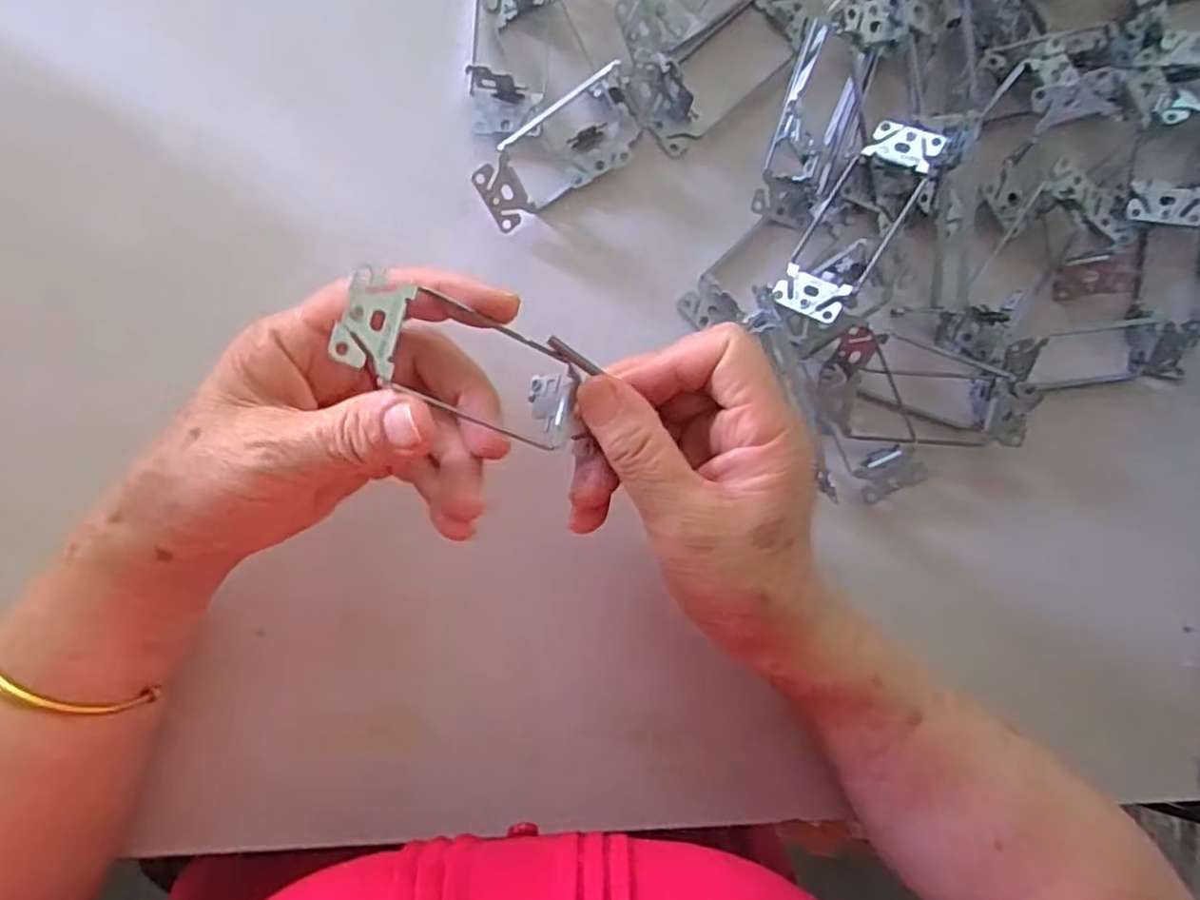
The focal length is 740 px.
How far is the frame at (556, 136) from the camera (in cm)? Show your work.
Edges: (484, 205), (630, 103)
Real size: about 8.4 cm
Size in the image = sqrt((630 - 484)^2 + (205 - 103)^2) = 178 px
Distance = focal length * real size / size in the image = 740 * 8.4 / 178 = 34.9 cm
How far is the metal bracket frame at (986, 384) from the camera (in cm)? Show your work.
Edges: (820, 373), (1028, 420)
Real size: about 10.7 cm
Size in the image = sqrt((1028 - 820)^2 + (420 - 373)^2) = 213 px
Distance = focal length * real size / size in the image = 740 * 10.7 / 213 = 37.2 cm
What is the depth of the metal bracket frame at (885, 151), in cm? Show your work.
Edges: (918, 128), (796, 314)
Real size: about 10.8 cm
Size in the image = sqrt((918 - 796)^2 + (314 - 128)^2) = 222 px
Distance = focal length * real size / size in the image = 740 * 10.8 / 222 = 36.0 cm
